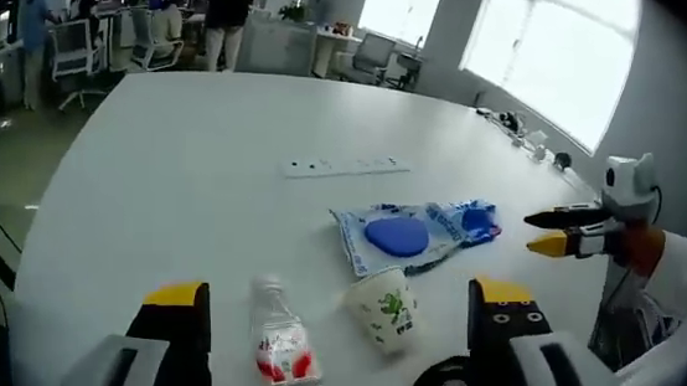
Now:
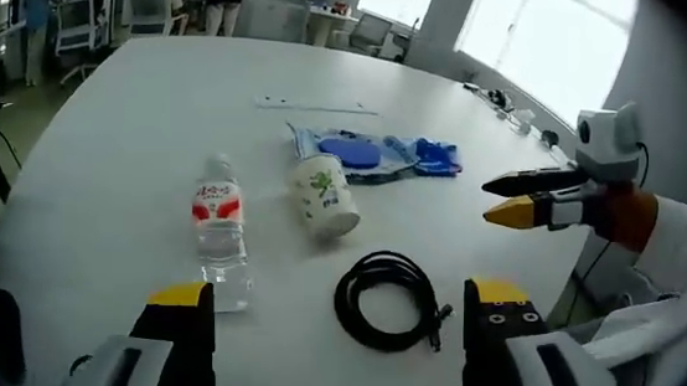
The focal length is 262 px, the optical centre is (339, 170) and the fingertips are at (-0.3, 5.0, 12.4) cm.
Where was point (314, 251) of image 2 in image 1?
[382, 365]
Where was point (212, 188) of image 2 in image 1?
[277, 339]
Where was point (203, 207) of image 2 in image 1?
[275, 367]
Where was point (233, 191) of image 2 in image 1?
[301, 339]
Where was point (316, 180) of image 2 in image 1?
[386, 304]
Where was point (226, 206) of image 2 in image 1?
[300, 362]
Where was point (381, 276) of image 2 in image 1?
[447, 376]
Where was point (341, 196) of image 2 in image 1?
[414, 318]
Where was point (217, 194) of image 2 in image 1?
[285, 347]
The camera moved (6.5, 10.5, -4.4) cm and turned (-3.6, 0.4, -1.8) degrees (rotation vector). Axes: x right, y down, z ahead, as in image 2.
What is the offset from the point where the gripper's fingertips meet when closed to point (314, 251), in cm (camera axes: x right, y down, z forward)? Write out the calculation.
Match in image 1: (382, 365)
Lens distortion: too large to triangulate
Estimated depth ≈ 27.4 cm
Right of the camera ≈ -2.7 cm
Down from the camera ≈ 8.8 cm
From the fingertips = (right, down, depth) - fingertips = (-2.7, 8.8, 27.4) - (-0.3, 5.0, 12.4) = (-2.4, 3.8, 15.0) cm
Between the fingers? no
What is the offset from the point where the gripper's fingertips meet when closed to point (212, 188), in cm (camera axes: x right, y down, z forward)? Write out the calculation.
Match in image 1: (277, 339)
Lens distortion: too large to triangulate
Estimated depth ≈ 22.6 cm
Right of the camera ≈ -11.9 cm
Down from the camera ≈ 1.7 cm
From the fingertips = (right, down, depth) - fingertips = (-11.9, 1.7, 22.6) - (-0.3, 5.0, 12.4) = (-11.6, -3.3, 10.2) cm
Between the fingers? no
